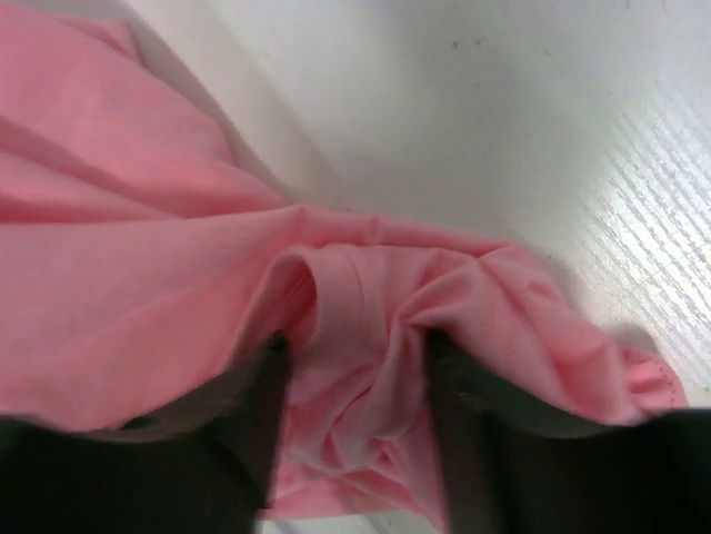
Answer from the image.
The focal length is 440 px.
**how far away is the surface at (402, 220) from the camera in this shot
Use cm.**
about 14.1 cm

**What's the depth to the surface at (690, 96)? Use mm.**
about 111 mm

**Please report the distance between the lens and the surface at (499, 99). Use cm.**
about 12.7 cm

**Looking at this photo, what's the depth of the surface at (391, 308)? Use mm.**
about 132 mm

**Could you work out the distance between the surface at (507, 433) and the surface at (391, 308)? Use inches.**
about 2.8 in

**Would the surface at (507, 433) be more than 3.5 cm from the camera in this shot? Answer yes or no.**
yes

